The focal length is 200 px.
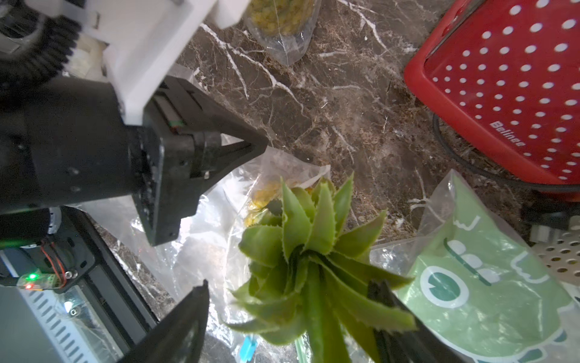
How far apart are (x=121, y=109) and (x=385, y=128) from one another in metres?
0.305

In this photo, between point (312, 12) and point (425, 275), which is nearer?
point (425, 275)

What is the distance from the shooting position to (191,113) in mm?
105

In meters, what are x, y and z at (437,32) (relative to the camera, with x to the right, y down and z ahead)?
(0.200, -0.185, 0.272)

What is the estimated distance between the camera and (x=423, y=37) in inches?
12.30

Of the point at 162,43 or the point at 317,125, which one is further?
the point at 317,125

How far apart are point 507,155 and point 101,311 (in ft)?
1.924

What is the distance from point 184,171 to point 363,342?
10.4 centimetres

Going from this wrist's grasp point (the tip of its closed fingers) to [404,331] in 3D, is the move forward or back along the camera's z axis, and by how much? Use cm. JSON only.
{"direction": "back", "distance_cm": 2.8}

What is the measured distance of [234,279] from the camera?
0.286m

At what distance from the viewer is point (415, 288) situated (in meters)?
0.241

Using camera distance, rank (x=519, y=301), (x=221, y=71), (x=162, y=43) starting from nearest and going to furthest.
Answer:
1. (x=162, y=43)
2. (x=519, y=301)
3. (x=221, y=71)

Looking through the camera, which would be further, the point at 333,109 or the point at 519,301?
the point at 333,109

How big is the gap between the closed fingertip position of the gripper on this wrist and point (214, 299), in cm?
24.2

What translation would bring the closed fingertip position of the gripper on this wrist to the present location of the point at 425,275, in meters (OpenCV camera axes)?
(0.158, 0.053, 0.141)

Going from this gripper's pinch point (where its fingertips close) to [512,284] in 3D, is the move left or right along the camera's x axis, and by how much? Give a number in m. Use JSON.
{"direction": "right", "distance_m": 0.212}

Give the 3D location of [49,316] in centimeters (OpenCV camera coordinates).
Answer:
(-33.7, 17.9, 28.5)

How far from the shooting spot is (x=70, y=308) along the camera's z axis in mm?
286

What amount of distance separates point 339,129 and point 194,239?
260mm

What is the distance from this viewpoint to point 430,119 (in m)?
0.301

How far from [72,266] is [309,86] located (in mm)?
415

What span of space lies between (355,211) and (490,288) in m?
0.150

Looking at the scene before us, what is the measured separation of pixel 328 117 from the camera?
0.304 meters

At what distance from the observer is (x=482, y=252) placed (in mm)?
202

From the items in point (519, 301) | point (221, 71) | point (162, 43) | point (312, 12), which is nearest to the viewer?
point (162, 43)

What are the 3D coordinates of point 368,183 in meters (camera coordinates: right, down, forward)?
(0.115, 0.005, 0.294)

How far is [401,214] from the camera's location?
0.289 metres
